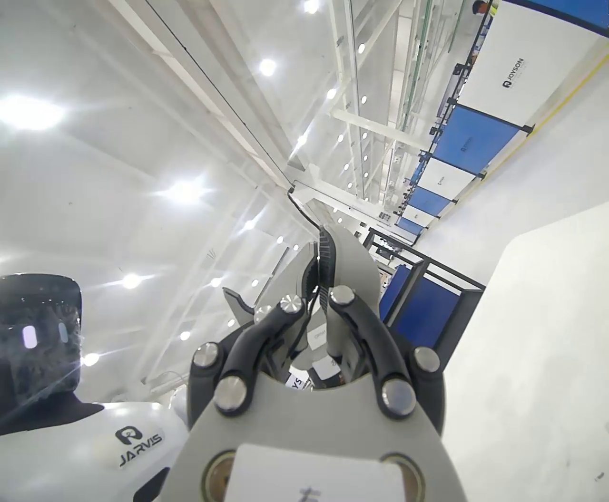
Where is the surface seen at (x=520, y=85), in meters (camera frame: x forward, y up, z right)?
(2.423, 1.848, 2.519)

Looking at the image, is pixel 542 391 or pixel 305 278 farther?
pixel 542 391

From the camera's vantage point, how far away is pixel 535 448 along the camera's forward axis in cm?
26.2

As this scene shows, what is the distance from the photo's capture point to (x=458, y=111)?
3092 millimetres

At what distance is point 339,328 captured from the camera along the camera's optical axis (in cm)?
9.2

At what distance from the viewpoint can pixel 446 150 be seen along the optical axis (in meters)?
3.678

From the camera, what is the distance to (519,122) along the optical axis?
286.7 cm

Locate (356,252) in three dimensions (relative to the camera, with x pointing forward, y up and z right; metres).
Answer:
(0.107, -0.004, 0.025)

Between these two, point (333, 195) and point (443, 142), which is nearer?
point (443, 142)

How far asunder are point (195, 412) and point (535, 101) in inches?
162.67

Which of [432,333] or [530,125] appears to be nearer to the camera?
[432,333]

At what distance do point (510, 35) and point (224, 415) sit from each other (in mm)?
3582

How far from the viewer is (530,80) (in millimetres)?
2315

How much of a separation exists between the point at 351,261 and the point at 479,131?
4.273m

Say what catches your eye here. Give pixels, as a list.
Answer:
- strap (310, 219)

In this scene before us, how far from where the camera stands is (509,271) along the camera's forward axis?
574mm

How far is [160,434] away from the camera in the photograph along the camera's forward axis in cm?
33.3

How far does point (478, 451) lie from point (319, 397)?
1.664 ft
